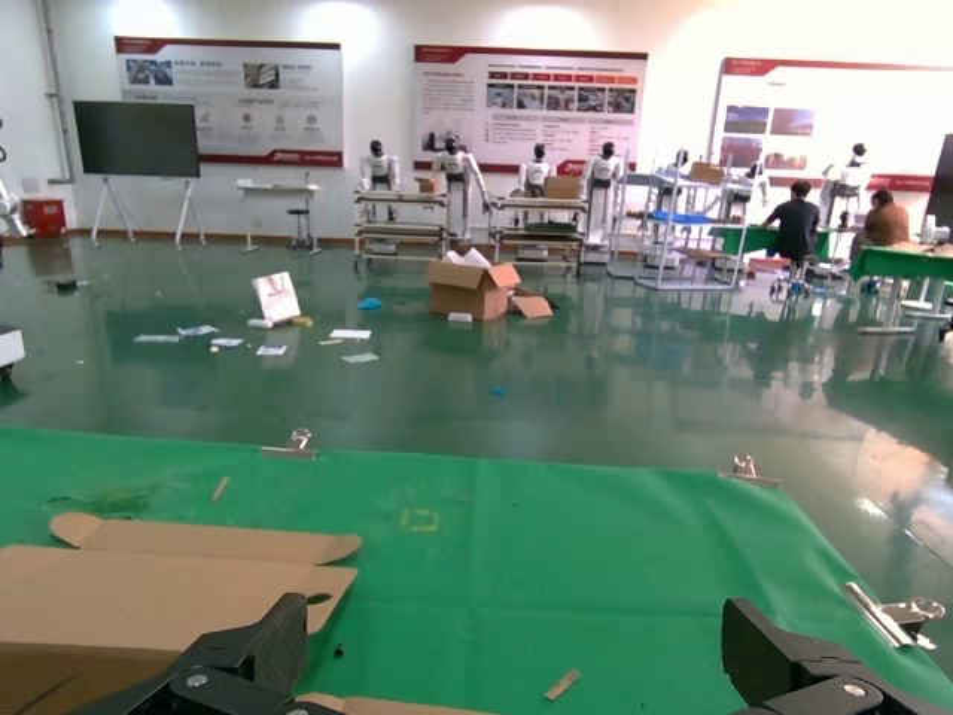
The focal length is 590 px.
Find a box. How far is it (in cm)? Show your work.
Position in the image: (462, 289)
Edges: (431, 288), (509, 292)
Span in pixels = sqrt((509 - 431)^2 + (292 - 288)^2) = 78 px
Real span: about 58.5 cm
Depth = focal length * real span / span in pixels = 590 * 58.5 / 78 = 442.5 cm
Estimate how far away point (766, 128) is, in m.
6.321
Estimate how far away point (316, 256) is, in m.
6.662
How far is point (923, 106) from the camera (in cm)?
616.7
